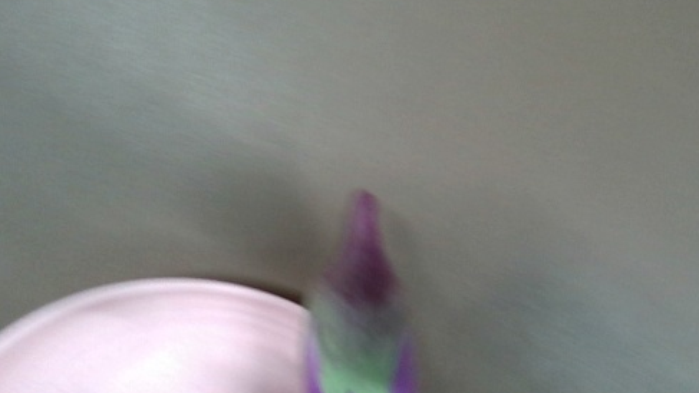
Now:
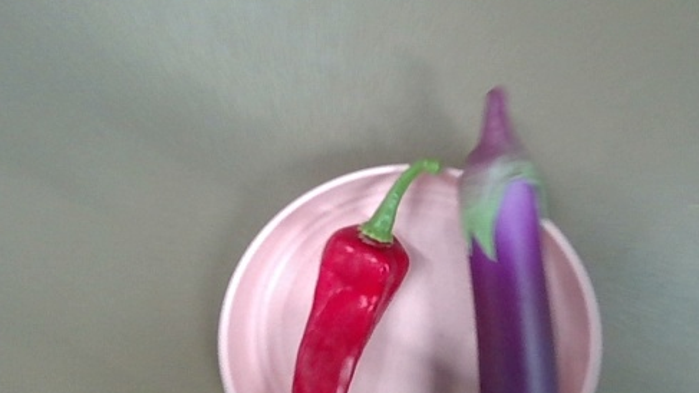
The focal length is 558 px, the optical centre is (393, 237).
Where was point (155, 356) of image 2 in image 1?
out of view
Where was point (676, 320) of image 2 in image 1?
out of view
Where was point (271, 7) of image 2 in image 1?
[16, 40]
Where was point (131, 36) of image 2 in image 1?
out of view
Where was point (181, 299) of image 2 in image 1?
out of view
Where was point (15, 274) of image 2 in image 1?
out of view
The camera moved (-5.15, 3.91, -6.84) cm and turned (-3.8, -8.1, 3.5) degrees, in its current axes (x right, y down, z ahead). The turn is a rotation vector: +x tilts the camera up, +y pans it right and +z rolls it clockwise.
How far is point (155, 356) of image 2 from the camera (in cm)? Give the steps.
Match in image 1: out of view, so can't triangulate
Depth by eye: about 32.0 cm
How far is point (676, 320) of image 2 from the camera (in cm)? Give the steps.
Match in image 1: out of view, so can't triangulate
Depth by eye: about 31.6 cm
